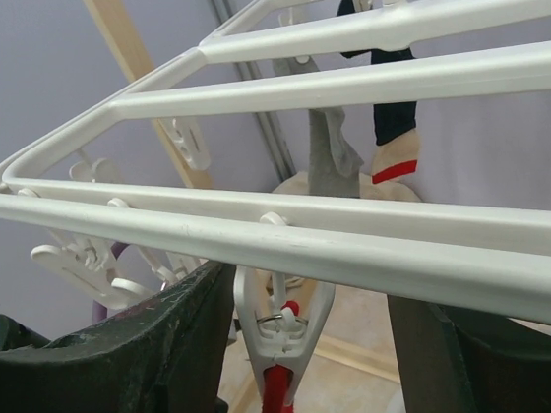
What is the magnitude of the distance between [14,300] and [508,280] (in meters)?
0.72

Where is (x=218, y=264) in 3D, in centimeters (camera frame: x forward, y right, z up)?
(13.0, -1.6, -1.7)

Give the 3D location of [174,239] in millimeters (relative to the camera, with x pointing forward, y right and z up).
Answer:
(134, -30, -10)

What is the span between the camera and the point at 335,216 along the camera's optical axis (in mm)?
116

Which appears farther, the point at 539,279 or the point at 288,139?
the point at 288,139

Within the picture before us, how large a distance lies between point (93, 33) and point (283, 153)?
1.370 ft

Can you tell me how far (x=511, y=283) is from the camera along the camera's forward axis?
0.07 metres

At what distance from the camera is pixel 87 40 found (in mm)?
619

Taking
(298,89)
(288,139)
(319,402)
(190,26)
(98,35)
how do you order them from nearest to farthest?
(298,89) < (319,402) < (98,35) < (190,26) < (288,139)

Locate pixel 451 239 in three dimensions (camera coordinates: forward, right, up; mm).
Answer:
(99, 42, -8)

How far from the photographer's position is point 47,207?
17.4cm

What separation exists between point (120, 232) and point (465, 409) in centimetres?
12.1

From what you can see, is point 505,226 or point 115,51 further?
point 115,51

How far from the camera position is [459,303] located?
8.5cm

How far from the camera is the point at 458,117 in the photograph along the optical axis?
568 millimetres

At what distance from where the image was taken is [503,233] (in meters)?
0.09

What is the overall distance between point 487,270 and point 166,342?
6.3 centimetres

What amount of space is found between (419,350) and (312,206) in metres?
0.05

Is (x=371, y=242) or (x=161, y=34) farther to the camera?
(x=161, y=34)

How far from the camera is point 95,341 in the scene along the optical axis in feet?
0.26

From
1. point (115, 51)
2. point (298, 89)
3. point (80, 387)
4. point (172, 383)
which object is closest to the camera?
point (80, 387)

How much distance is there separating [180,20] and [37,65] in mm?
224

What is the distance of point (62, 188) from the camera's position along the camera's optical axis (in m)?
0.19
